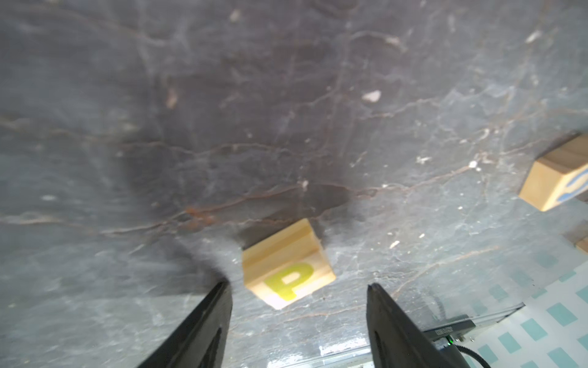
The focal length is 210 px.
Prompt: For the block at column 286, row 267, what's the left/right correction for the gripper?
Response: left: 0.4 cm

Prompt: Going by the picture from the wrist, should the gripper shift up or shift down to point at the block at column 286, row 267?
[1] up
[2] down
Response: 1

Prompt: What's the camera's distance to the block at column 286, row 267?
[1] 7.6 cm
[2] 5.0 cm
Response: 1

